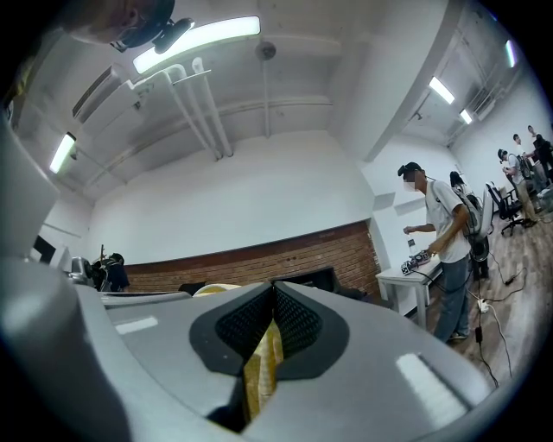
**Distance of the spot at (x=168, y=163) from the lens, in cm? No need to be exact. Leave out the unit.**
183

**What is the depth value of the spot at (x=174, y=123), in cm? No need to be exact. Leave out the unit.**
137

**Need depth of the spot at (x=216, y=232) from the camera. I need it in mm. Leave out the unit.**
1438

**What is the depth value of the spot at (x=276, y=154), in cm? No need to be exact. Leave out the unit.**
178

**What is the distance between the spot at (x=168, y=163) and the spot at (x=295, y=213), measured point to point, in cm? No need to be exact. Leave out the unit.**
235

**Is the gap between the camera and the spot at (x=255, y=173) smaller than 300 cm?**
yes

